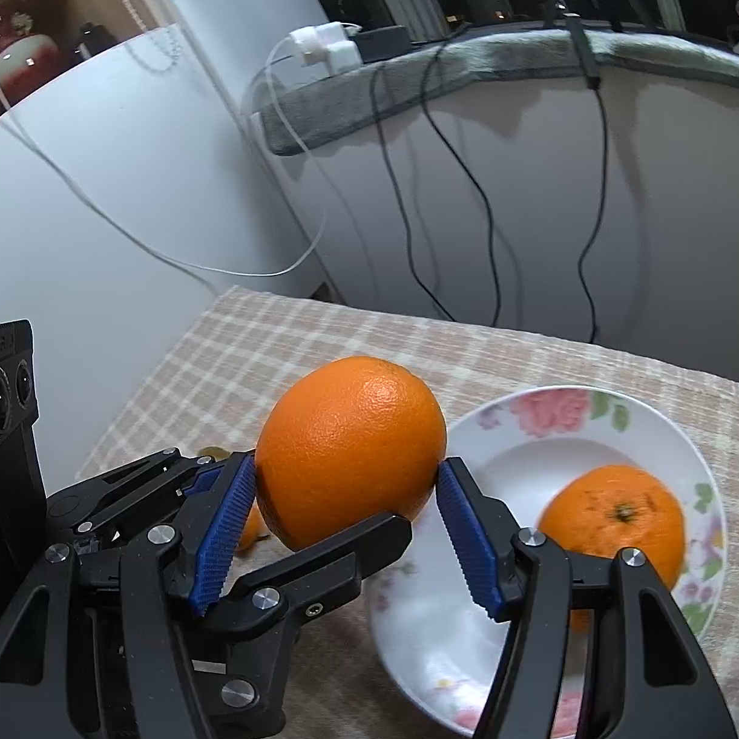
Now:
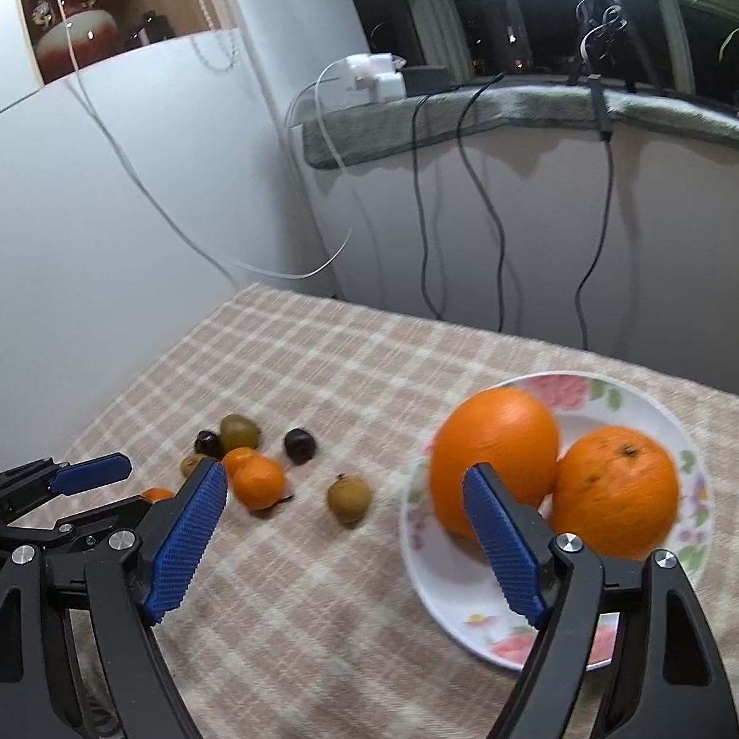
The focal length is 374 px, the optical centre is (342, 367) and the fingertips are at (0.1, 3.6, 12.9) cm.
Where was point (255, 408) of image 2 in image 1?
[232, 435]
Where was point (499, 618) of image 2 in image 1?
[466, 682]
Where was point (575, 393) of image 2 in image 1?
[574, 411]
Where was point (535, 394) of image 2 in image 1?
[524, 414]
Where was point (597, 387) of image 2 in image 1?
[600, 402]
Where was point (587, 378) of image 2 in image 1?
[589, 391]
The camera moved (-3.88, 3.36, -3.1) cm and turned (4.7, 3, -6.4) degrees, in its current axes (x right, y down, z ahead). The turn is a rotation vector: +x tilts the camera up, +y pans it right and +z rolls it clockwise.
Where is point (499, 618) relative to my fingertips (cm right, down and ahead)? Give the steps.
Same point in image 1: (466, 682)
Lens distortion: too large to triangulate
Depth ≈ 13.2 cm
Right of the camera ≈ 7.2 cm
Down from the camera ≈ 11.6 cm
From the fingertips = (right, down, depth) − fingertips = (7.2, 11.6, 13.2) − (0.1, 3.6, 12.9) = (7.1, 8.0, 0.3) cm
Would the fingertips close on that exact spot? no
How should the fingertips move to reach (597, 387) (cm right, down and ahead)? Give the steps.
Same point in image 1: (600, 402)
Lens distortion: too large to triangulate
Depth ≈ 19.8 cm
Right of the camera ≈ 16.3 cm
Down from the camera ≈ 1.3 cm
From the fingertips = (right, down, depth) − fingertips = (16.3, 1.3, 19.8) − (0.1, 3.6, 12.9) = (16.2, -2.3, 6.9) cm
Would the fingertips close on that exact spot? no
